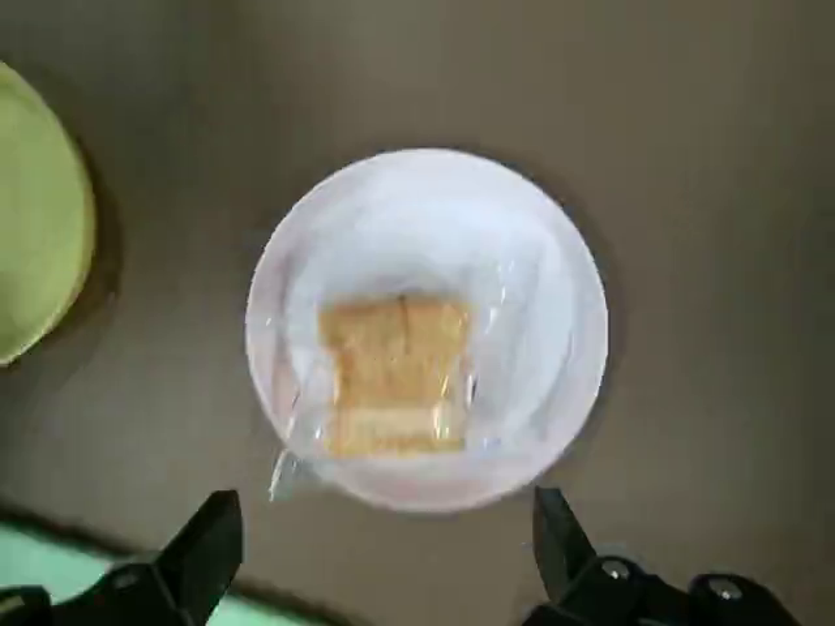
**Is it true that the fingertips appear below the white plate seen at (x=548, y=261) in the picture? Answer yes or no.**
yes

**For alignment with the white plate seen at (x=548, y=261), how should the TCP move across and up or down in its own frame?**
right by 7.6 cm / up by 7.0 cm

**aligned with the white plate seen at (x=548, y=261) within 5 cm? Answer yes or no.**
no

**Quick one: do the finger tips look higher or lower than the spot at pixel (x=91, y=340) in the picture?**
lower

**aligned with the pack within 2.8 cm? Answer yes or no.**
yes

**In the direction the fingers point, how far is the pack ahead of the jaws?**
12.0 cm

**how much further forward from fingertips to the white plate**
11.7 cm

